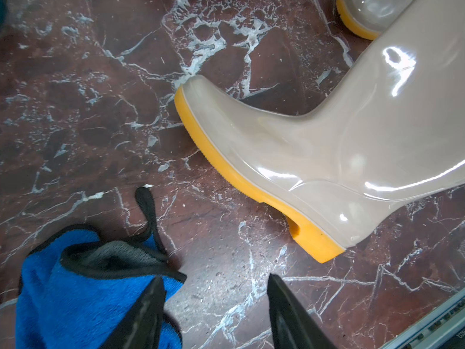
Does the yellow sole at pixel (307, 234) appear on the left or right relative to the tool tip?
Right.

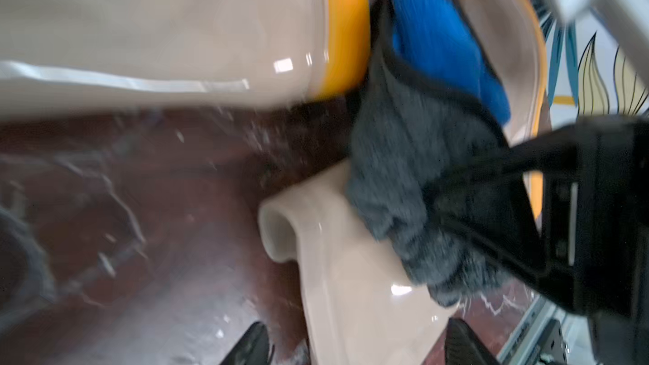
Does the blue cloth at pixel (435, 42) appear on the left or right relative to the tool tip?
Right.

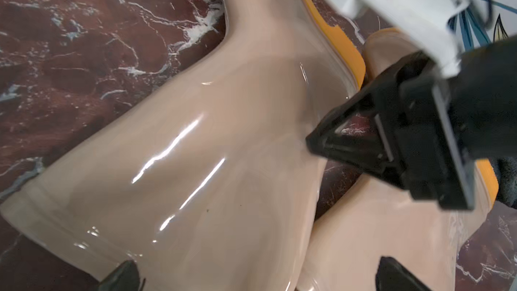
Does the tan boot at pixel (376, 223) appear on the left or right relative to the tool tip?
Right.

